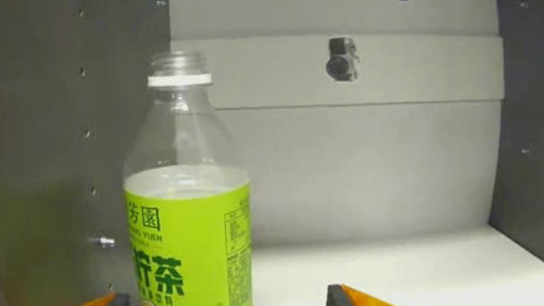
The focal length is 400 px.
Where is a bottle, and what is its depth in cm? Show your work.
Pixel: (185, 178)
Edge pixels: (129, 219), (248, 214)
Size in the image = √((248 - 129)² + (219 - 214)²) = 119 px
Real size ≈ 5.6 cm
Depth = focal length × real size / size in the image = 400 × 5.6 / 119 = 18.8 cm
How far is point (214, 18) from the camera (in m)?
0.383
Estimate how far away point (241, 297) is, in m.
0.190
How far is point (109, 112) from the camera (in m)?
0.222
